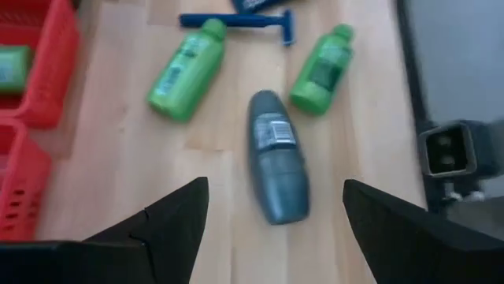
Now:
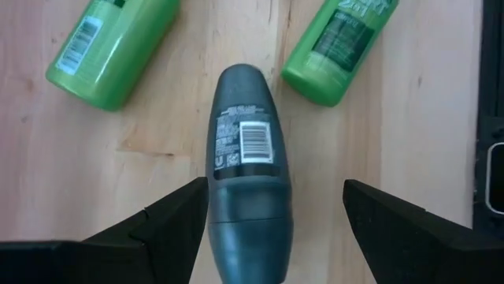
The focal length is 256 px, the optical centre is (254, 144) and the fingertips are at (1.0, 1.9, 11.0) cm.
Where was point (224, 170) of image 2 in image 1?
[265, 148]
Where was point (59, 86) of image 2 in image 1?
[155, 104]
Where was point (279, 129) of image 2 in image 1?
[292, 127]
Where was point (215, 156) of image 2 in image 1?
[257, 141]
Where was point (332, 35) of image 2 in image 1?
[318, 71]
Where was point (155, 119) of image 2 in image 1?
[208, 128]
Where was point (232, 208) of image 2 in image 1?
[272, 168]
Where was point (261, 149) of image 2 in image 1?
[286, 135]
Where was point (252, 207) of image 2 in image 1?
[284, 166]
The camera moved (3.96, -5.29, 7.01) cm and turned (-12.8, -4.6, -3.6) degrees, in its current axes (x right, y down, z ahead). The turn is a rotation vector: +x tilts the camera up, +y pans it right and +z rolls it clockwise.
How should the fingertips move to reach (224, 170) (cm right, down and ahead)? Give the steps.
In image 1: (265, 148)
Lens distortion: small
With the camera's turn undone = (265, 148) rotated by (12.8, 4.6, 3.6) degrees = (288, 91)
Shift in y = 91 − 170 = -79 px
Pixels from centre = 91 − 144 = -53 px
Depth = (focal length × move down − pixels from centre × move ahead) ÷ shift = (256 × (-5.29) − (-53) × 7.01) ÷ (-79) = (-1354.24 − (-371.53)) ÷ (-79) = -982.71 ÷ (-79) = 12.4 cm
Right of the camera = (x − centre x) × depth ÷ focal length = (224 − 254) × 12.4 ÷ 256 = -1.5 cm
Down from the camera = (y − centre y) × depth ÷ focal length = (170 − 144) × 12.4 ÷ 256 = 1.3 cm
Offset = (right, down, depth) − fingertips = (-1.5, 1.3, 12.4) − (1.0, 1.9, 11.0) = (-2.5, -0.6, 1.4) cm
Between the fingers? no
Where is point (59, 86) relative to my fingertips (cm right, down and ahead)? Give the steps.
In image 1: (155, 104)
Lens distortion: small
With the camera's turn undone = (155, 104) rotated by (12.8, 4.6, 3.6) degrees = (177, 38)
Shift in x = 177 − 59 = 118 px
Pixels from centre = 177 − 254 = -77 px
Depth = (focal length × move right − pixels from centre × move ahead) ÷ shift = (256 × 3.96 − (-77) × 7.01) ÷ 118 = (1013.76 − (-539.77)) ÷ 118 = 1553.53 ÷ 118 = 13.2 cm
Right of the camera = (x − centre x) × depth ÷ focal length = (59 − 254) × 13.2 ÷ 256 = -10.1 cm
Down from the camera = (y − centre y) × depth ÷ focal length = (86 − 144) × 13.2 ÷ 256 = -3.0 cm
Offset = (right, down, depth) − fingertips = (-10.1, -3.0, 13.2) − (1.0, 1.9, 11.0) = (-11.1, -4.9, 2.2) cm
Between the fingers? no
